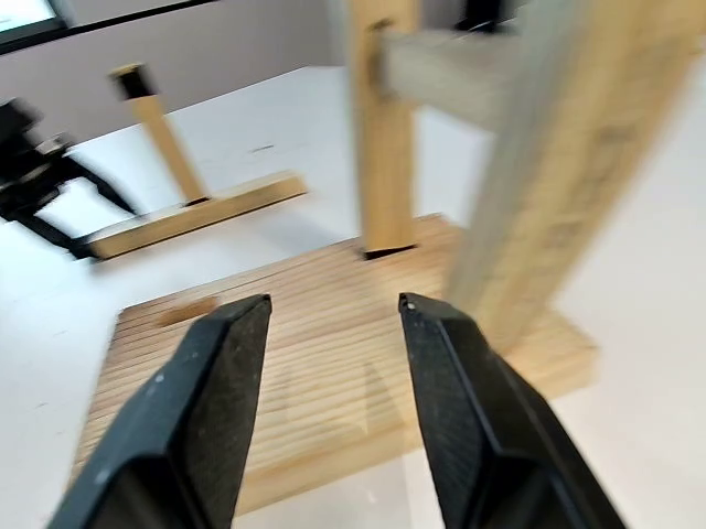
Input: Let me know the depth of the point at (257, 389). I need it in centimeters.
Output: 8.9cm
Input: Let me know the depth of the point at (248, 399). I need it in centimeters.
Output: 8.1cm
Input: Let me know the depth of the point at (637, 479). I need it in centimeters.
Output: 12.4cm
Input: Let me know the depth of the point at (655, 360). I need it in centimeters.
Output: 15.6cm
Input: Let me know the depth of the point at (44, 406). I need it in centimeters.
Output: 20.1cm
